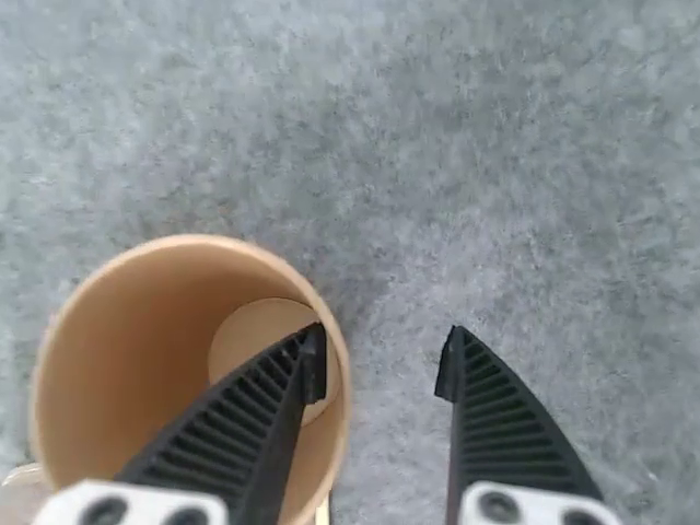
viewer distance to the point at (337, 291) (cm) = 20
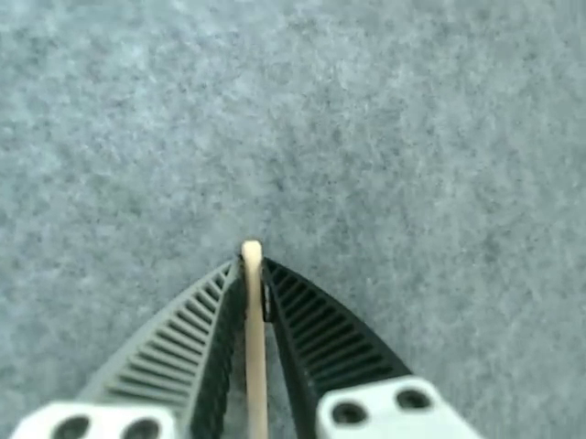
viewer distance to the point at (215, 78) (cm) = 10
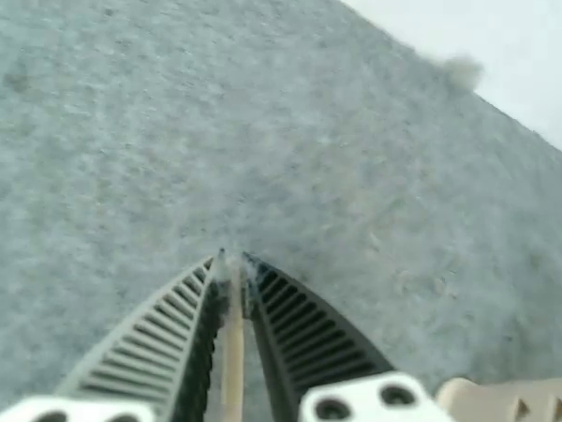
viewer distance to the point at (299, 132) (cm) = 24
